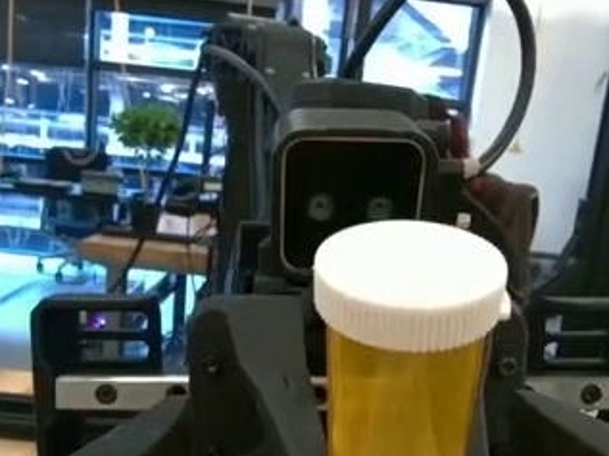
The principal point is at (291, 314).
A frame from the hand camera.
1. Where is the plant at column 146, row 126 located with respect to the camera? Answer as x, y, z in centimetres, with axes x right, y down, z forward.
(-52.6, -67.8, 224.6)
